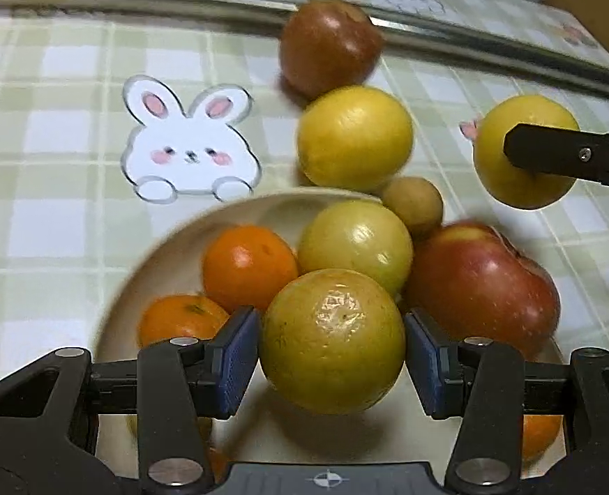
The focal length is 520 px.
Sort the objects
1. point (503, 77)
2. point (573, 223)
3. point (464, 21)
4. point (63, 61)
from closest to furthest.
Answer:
point (63, 61) → point (573, 223) → point (503, 77) → point (464, 21)

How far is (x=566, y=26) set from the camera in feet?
1.852

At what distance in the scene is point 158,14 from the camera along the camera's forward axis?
1.036 ft

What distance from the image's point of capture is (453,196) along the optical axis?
296 millimetres

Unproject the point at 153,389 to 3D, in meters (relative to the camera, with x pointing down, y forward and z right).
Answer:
(0.025, 0.086, -0.026)

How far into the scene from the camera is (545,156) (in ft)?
0.619

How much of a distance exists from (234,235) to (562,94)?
37.8 cm

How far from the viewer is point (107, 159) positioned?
0.239m

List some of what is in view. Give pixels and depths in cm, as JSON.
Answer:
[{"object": "dark red apple", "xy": [330, 47], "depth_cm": 27.4}, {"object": "yellow-green fruit", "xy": [356, 244], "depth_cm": 19.4}, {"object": "small tan fruit", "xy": [412, 200], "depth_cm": 21.8}, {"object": "yellow-orange citrus", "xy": [332, 341], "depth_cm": 12.7}, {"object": "cream plate", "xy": [161, 275], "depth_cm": 18.8}]

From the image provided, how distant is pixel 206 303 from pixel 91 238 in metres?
0.071

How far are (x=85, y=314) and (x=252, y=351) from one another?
0.094 metres

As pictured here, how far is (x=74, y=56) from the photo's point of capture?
0.900 feet

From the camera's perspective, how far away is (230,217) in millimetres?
209

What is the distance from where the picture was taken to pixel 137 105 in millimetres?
266

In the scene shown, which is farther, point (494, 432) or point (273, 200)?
point (273, 200)

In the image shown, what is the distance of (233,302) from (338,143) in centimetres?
9.1

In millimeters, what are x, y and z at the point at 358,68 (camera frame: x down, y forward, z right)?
(-102, 284, 30)

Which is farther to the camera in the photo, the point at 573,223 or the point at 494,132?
the point at 573,223
